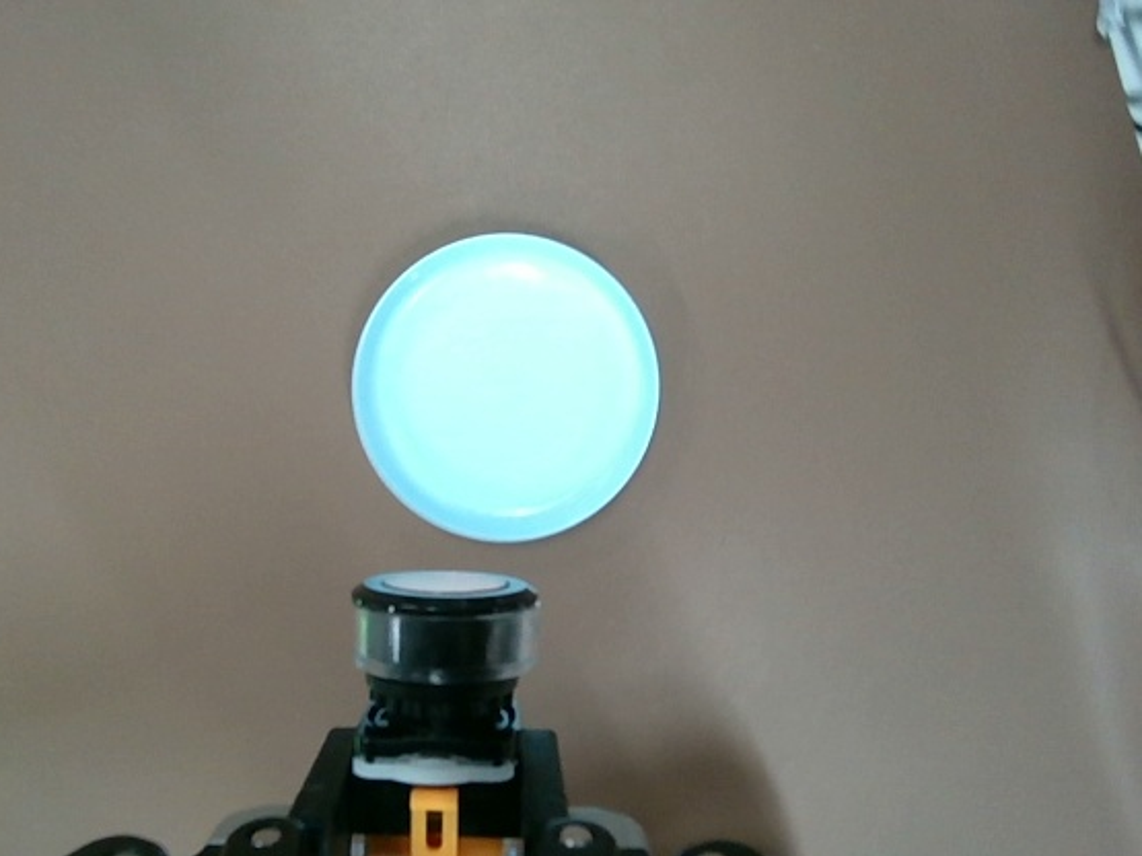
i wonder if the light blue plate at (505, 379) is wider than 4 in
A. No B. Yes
B
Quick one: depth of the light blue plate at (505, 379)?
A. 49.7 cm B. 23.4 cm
A
